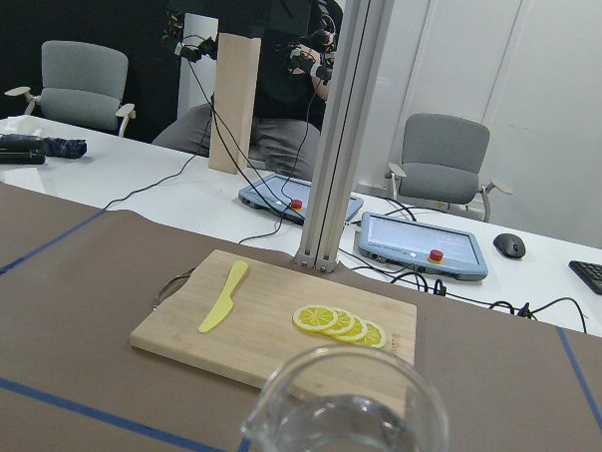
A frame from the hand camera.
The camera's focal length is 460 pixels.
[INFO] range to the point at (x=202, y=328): 564 mm
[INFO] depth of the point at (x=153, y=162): 1407 mm
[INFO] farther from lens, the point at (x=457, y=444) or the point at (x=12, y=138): The point at (x=12, y=138)
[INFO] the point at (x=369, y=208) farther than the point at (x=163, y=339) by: 784 mm
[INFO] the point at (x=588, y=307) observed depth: 1022 mm
